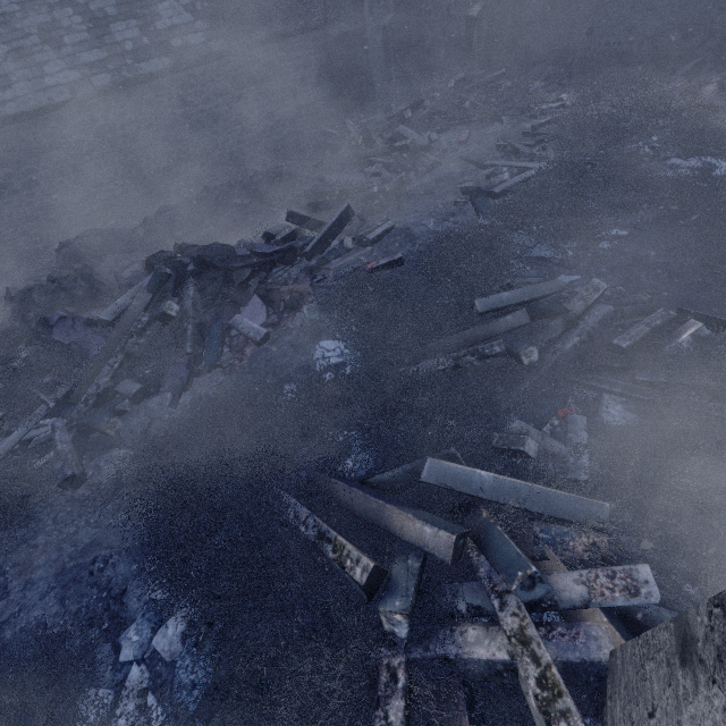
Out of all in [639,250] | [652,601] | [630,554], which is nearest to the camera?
[652,601]

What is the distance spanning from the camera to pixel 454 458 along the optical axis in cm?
314

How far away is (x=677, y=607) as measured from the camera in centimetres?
228

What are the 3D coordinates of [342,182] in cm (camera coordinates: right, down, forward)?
(-46, -399, 800)

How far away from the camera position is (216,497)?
128 inches

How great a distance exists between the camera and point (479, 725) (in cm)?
210

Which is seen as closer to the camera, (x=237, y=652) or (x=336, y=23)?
(x=237, y=652)

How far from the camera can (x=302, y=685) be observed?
7.75 feet

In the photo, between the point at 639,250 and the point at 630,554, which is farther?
the point at 639,250

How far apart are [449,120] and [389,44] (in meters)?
6.44

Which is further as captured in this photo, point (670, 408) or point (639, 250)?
point (639, 250)

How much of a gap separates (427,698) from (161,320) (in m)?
5.40

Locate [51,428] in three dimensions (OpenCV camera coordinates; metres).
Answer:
(-3.96, 0.83, 4.61)

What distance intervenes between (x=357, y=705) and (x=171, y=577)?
176 centimetres

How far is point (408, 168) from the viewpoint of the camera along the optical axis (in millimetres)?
8336

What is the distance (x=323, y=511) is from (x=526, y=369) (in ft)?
7.93

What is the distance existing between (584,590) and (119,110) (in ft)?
42.5

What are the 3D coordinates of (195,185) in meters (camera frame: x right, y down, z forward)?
(-5.07, -5.38, 11.01)

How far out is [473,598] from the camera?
2.45m

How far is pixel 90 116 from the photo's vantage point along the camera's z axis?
9000mm

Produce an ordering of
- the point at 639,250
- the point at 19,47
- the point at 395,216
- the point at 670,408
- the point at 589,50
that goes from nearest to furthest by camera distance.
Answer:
the point at 670,408 < the point at 639,250 < the point at 395,216 < the point at 19,47 < the point at 589,50

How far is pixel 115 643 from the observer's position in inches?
115

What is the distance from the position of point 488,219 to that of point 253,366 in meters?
4.52
